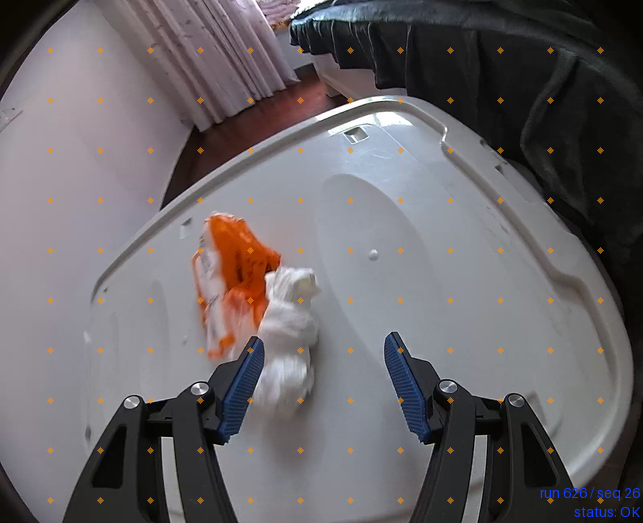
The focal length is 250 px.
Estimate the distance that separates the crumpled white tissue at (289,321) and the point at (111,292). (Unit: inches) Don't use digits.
Fourteen inches

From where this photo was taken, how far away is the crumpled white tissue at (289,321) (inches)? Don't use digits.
Five inches

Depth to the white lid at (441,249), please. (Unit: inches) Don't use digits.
Six inches

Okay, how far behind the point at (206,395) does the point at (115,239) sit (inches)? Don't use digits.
Twenty-three inches

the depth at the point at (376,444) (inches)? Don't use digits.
Four inches

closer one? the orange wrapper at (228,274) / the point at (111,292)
The orange wrapper at (228,274)

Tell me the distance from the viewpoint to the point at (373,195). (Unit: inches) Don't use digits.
Eight inches

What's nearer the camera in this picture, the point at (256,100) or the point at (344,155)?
The point at (344,155)

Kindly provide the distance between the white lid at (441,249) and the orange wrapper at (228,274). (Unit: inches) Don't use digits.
Six inches

